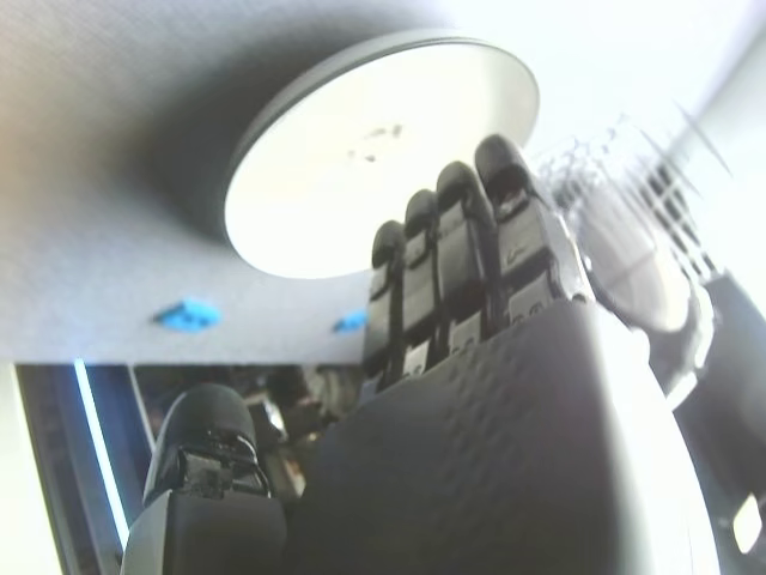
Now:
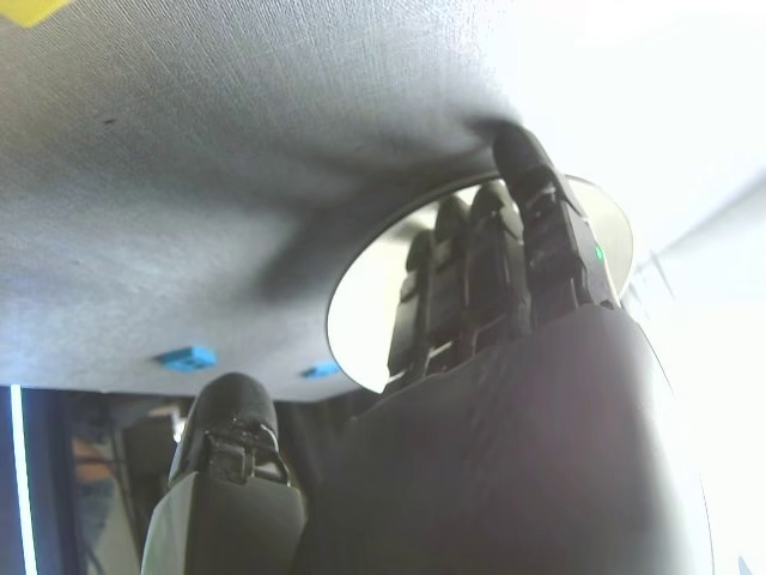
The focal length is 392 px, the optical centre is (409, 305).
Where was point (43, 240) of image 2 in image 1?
out of view
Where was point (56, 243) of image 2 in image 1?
out of view
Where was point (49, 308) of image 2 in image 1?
out of view
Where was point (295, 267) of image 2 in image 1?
[182, 175]
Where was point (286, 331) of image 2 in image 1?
[246, 268]
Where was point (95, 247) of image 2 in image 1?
out of view
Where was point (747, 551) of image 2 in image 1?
out of view
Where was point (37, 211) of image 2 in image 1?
out of view
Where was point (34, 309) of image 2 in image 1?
out of view
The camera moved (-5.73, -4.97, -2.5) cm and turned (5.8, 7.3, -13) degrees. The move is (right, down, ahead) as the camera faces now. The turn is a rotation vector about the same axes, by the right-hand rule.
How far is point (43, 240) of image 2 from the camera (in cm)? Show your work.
Match in image 1: out of view, so can't triangulate
Estimated depth ~ 12.9 cm
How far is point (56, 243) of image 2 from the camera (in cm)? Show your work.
Match in image 1: out of view, so can't triangulate
Estimated depth ~ 13.3 cm
